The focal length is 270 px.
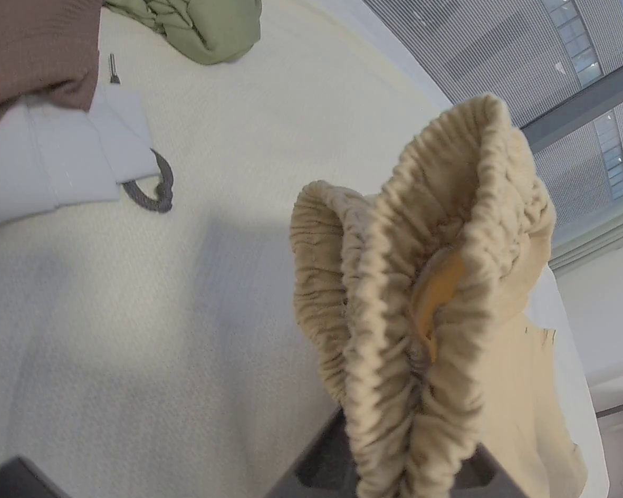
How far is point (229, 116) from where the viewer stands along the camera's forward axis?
0.156 m

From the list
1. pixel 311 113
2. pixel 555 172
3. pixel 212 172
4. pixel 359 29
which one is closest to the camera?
pixel 212 172

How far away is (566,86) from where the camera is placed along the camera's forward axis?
79.1cm

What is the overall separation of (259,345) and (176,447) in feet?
0.164

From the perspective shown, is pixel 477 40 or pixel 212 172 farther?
pixel 477 40

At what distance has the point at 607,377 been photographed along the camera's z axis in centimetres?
106.1

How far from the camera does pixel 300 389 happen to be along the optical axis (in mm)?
114

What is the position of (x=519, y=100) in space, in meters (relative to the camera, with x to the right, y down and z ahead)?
(0.945, -0.732, 0.940)

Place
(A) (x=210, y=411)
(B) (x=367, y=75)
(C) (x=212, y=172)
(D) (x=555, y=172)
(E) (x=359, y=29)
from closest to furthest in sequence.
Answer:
(A) (x=210, y=411), (C) (x=212, y=172), (B) (x=367, y=75), (E) (x=359, y=29), (D) (x=555, y=172)

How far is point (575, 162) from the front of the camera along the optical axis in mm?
960

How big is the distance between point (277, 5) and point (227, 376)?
36.0 centimetres

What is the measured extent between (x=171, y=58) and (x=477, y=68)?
50.96 inches

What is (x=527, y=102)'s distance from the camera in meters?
0.931

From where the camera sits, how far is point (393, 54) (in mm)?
558

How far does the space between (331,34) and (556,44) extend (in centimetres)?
121.7

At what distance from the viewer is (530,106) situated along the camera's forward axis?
0.938m

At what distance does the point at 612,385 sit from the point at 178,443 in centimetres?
261.9

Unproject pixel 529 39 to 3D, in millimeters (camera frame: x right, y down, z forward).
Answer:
(857, -923, 721)

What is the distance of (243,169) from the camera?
0.148 meters

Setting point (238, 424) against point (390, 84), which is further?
point (390, 84)

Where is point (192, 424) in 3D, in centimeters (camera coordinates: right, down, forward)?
(-4.4, 5.9, 8.6)

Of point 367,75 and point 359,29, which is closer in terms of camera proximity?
point 367,75
